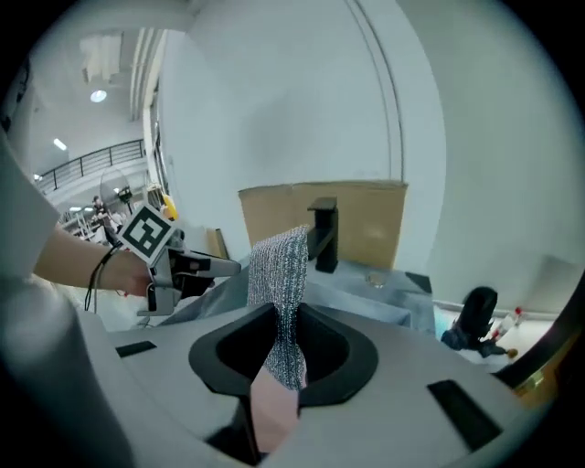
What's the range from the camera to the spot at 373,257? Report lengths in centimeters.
Looks like 33.5 cm.

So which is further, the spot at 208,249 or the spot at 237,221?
The spot at 208,249, I'd say.

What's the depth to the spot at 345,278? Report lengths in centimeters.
About 29.9 cm from the camera.

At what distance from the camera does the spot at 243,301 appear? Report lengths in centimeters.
Looks like 38.7 cm.

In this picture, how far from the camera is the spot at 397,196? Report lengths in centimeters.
Approximately 25.6 cm.

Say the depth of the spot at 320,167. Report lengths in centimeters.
Somewhere near 36.8 cm.

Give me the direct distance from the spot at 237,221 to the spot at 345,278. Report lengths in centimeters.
They're about 60.7 cm apart.

